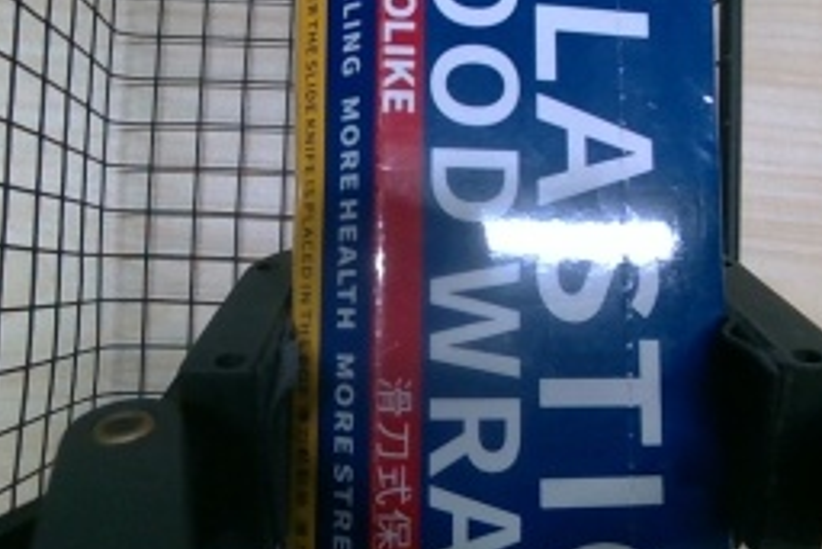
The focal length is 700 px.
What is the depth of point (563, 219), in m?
0.082
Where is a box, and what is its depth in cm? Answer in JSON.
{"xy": [508, 264], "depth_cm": 8.0}
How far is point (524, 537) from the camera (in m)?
0.076
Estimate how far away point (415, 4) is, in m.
0.083
